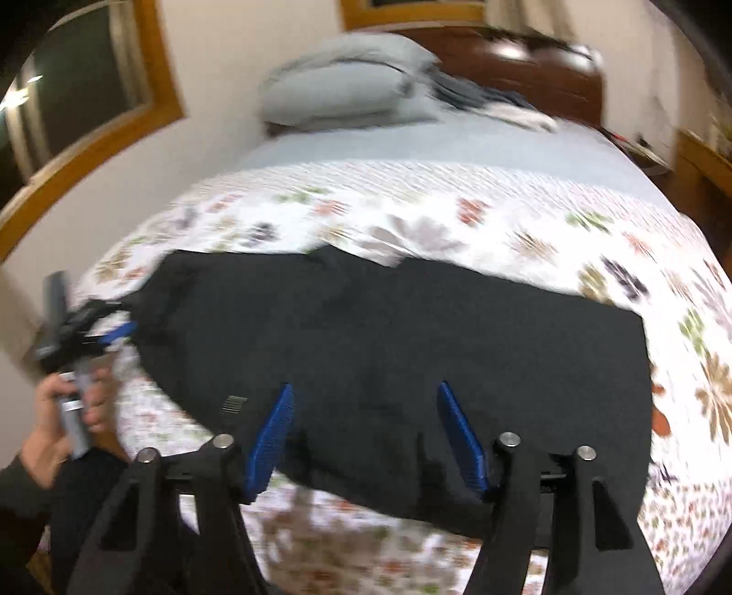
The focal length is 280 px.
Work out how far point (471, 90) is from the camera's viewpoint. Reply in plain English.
Seen from the camera, point (471, 90) lies at a depth of 978mm.
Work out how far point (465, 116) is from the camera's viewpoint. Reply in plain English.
Seen from the camera, point (465, 116) lies at a depth of 1009mm.
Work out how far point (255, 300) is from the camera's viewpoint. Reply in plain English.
Seen from the camera, point (255, 300) lies at a depth of 334mm.
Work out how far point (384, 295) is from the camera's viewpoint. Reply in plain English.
Seen from the camera, point (384, 295) lies at a depth of 325mm.
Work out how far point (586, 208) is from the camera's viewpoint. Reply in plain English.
Seen from the camera, point (586, 208) lies at a depth of 436mm.
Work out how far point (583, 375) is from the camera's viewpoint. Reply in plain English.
Seen from the camera, point (583, 375) lies at a depth of 219mm.
